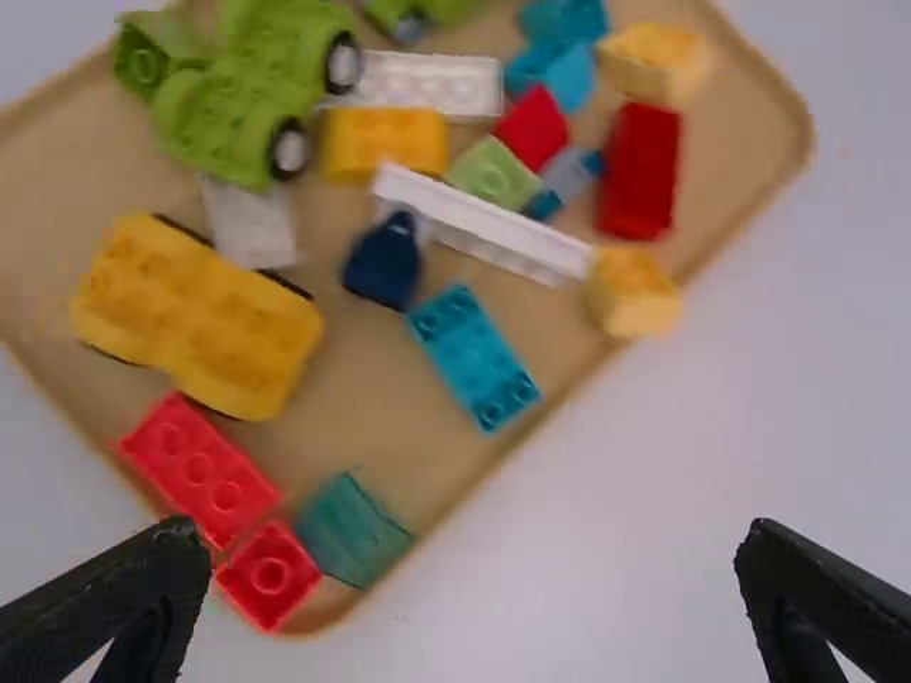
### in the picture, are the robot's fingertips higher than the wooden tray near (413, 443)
No.

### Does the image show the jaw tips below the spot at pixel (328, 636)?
No.

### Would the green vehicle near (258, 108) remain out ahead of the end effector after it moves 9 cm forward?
Yes

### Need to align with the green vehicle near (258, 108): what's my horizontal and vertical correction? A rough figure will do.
Correction is 9 cm to the left and 6 cm up.

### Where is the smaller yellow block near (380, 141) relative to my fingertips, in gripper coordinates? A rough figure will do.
The TCP reaches the smaller yellow block near (380, 141) after a tool-frame translation of 4 cm to the left, 5 cm up and 20 cm forward.

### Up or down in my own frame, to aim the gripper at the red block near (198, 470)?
For pointing at the red block near (198, 470), the required vertical shift in the tool frame is down.

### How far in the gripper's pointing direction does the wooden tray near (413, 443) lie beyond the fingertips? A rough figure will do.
Around 14 cm forward.

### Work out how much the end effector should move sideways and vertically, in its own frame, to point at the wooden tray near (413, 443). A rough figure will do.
The alignment correction needed for the wooden tray near (413, 443) in gripper coordinates is 3 cm to the left and 8 cm down.

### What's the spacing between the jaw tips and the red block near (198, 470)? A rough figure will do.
The gap is 18 cm.

